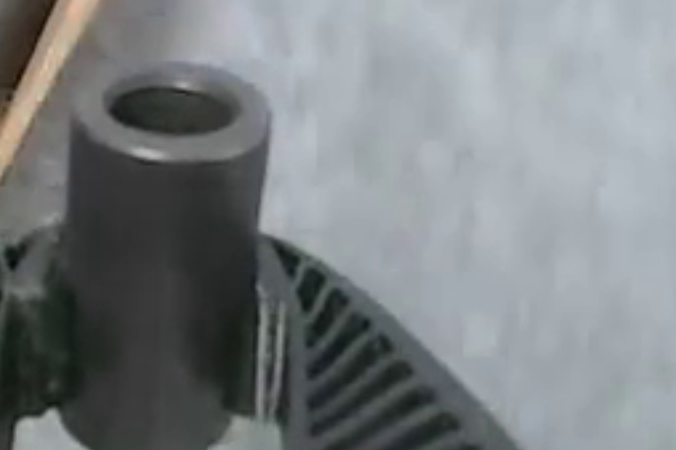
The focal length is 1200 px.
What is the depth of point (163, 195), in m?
0.106
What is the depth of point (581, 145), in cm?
27.0
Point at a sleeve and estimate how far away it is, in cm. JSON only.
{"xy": [169, 193], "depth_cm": 10.6}
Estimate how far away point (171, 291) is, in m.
0.111
